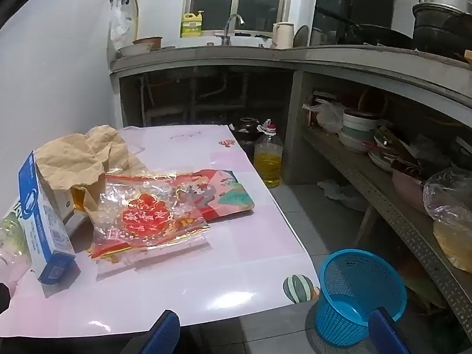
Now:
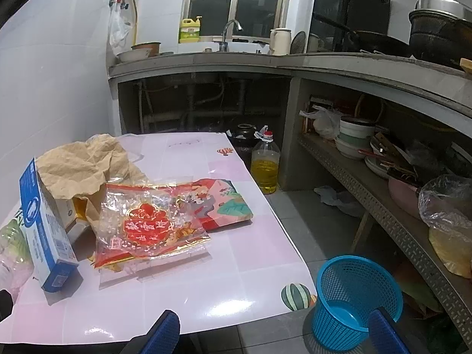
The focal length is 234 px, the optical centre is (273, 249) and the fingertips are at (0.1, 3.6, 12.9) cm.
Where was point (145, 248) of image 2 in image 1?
[143, 238]
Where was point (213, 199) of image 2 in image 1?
[213, 190]
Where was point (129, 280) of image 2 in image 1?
[127, 271]
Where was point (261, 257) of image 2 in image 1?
[263, 248]
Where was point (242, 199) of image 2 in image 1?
[244, 189]
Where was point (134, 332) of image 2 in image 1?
[131, 325]
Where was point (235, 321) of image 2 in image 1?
[236, 313]
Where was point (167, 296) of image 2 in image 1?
[165, 288]
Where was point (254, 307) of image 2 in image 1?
[256, 298]
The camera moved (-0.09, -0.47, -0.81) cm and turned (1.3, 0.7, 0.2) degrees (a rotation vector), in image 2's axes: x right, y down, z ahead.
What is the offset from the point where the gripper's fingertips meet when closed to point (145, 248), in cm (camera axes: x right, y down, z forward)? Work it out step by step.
Match in image 1: (143, 238)
Lens distortion: too large to triangulate
Depth by eye ≈ 22.4 cm
Right of the camera ≈ -13.8 cm
Down from the camera ≈ -0.1 cm
Offset = (right, down, depth) - fingertips = (-13.8, -0.1, 22.4) - (0.1, 3.6, 12.9) = (-13.9, -3.7, 9.5) cm
Between the fingers? no
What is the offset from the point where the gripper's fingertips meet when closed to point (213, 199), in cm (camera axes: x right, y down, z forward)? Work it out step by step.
Match in image 1: (213, 190)
Lens distortion: small
Without the rotation = (213, 190) rotated by (-1.3, -0.7, -0.2) degrees = (210, 196)
Parallax in x = 210 - 213 = -3 px, too small to triangulate
Depth by eye ≈ 30.7 cm
Right of the camera ≈ -8.2 cm
Down from the camera ≈ -6.7 cm
Offset = (right, down, depth) - fingertips = (-8.2, -6.7, 30.7) - (0.1, 3.6, 12.9) = (-8.3, -10.3, 17.8) cm
Between the fingers? no
